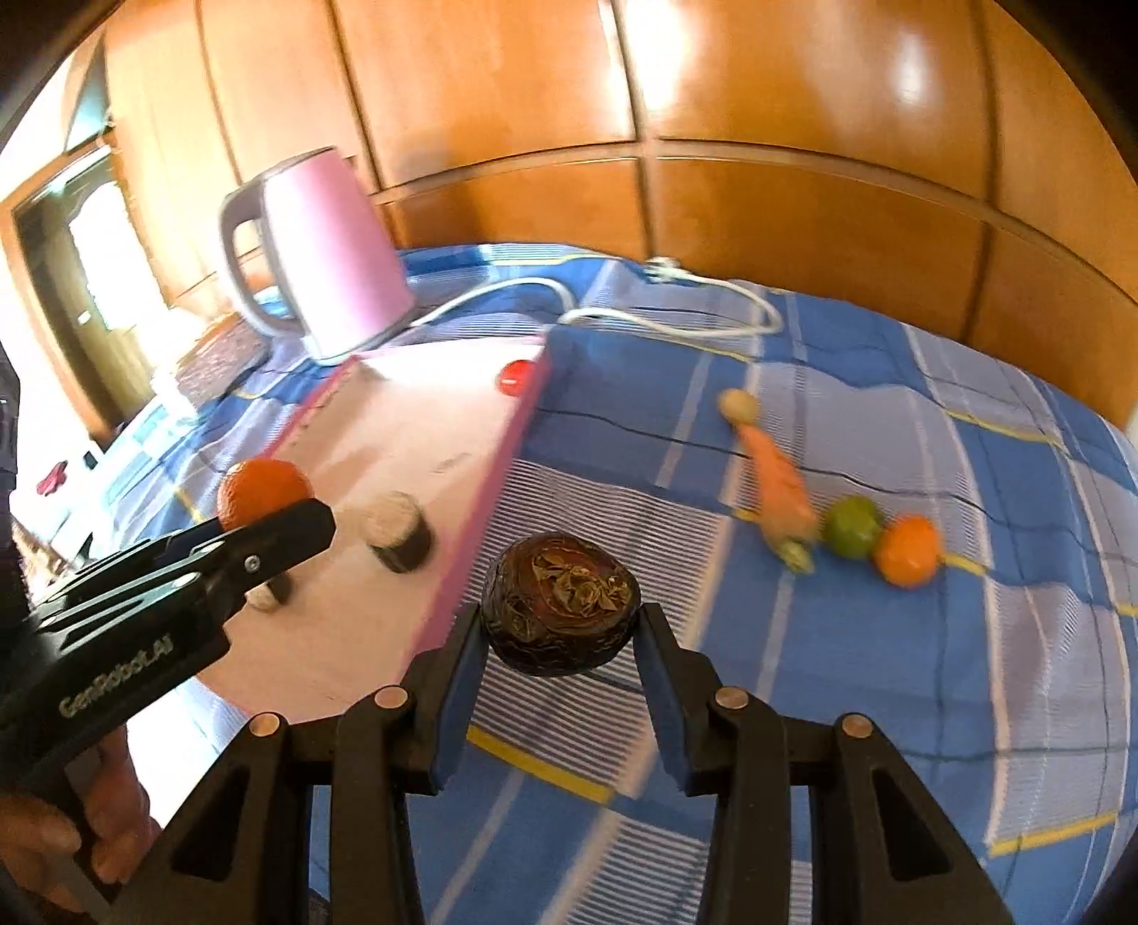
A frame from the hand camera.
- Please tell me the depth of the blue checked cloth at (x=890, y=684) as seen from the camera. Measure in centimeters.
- 13.6 cm
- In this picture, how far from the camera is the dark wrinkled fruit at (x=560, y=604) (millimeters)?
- 105 mm
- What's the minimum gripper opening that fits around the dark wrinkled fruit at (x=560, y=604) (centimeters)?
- 4.0 cm
